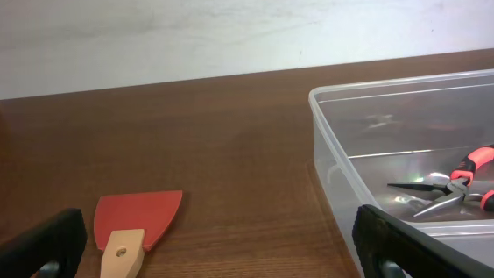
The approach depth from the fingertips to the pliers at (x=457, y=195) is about 14.4 cm.
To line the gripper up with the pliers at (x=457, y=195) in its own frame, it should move 23.1 cm right and 11.3 cm down.
